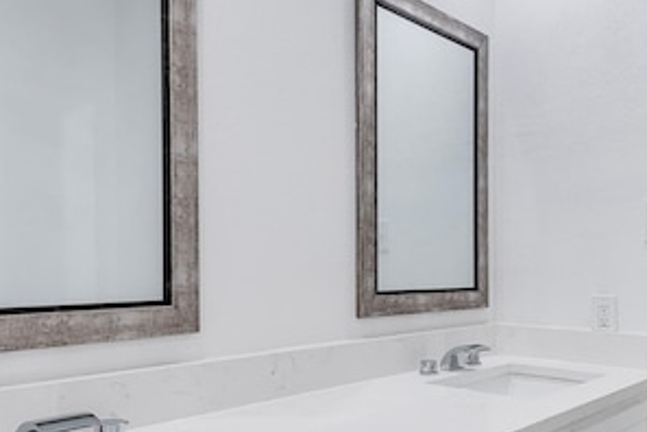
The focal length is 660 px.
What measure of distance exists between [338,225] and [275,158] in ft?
0.78

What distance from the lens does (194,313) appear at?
1.29 metres

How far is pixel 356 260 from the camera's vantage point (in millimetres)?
1616

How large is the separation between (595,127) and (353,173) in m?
0.72

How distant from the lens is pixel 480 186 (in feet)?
6.51

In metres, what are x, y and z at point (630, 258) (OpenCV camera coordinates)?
(0.83, 0.11, 1.68)

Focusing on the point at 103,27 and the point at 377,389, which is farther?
the point at 377,389

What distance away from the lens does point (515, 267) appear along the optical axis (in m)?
1.96

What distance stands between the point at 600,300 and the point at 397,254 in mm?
586

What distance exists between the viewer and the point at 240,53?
1.42 metres

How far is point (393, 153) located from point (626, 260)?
27.4 inches

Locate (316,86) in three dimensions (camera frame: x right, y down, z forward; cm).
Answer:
(-1, -29, 156)

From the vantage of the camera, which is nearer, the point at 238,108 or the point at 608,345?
the point at 238,108

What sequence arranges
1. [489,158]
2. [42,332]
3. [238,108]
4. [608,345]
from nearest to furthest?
1. [42,332]
2. [238,108]
3. [608,345]
4. [489,158]

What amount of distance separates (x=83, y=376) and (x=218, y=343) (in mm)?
271

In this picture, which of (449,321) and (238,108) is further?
(449,321)

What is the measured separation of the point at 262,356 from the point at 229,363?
82 mm

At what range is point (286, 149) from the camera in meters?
1.49

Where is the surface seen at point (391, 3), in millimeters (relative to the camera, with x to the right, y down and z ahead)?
(184, -542, 1742)

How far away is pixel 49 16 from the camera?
3.85 ft

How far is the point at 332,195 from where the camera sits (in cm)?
158

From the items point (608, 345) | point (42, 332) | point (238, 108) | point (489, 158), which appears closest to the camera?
point (42, 332)

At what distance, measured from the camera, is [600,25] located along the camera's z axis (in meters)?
1.80
